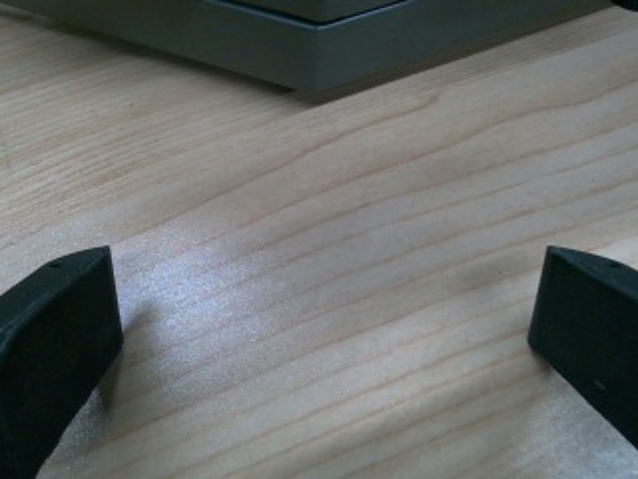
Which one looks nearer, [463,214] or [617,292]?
[617,292]

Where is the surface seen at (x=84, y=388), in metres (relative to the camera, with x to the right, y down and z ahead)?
(-0.044, 0.028, 0.077)

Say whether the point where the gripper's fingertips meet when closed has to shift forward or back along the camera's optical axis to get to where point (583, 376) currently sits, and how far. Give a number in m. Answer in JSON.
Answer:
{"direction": "back", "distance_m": 0.029}

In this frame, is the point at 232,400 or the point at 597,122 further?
the point at 597,122

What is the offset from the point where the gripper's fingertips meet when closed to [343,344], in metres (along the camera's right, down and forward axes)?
(0.007, 0.020, 0.003)

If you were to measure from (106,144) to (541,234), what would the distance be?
0.142m

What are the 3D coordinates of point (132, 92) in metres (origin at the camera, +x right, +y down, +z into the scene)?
(-0.070, -0.055, 0.156)

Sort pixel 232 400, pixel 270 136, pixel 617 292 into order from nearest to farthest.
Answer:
pixel 617 292 < pixel 232 400 < pixel 270 136

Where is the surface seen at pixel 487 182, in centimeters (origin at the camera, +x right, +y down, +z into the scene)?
(5.2, -1.8, 14.0)

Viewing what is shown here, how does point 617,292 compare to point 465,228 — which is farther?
point 465,228

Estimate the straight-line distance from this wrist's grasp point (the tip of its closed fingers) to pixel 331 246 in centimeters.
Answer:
1.5

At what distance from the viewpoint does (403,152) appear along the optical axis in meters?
0.145

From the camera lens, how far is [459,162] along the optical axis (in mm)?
143

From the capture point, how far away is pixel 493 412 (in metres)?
0.111

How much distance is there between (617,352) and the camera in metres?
0.077

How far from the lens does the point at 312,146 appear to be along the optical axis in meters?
0.145

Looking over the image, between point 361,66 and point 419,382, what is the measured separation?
10.5 cm

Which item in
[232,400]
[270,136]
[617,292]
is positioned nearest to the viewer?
[617,292]

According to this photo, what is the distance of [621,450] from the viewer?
9.9 cm

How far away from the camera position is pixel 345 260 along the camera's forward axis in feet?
0.415

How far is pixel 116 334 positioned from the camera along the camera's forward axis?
0.098 meters

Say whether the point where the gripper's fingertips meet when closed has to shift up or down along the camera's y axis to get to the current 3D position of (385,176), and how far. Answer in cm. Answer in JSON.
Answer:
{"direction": "up", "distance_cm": 2.8}

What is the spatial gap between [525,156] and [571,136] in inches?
0.75

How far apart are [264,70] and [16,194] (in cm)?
9.3

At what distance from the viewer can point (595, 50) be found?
0.572ft

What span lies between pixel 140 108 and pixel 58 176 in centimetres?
3.7

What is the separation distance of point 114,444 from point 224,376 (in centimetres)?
3.1
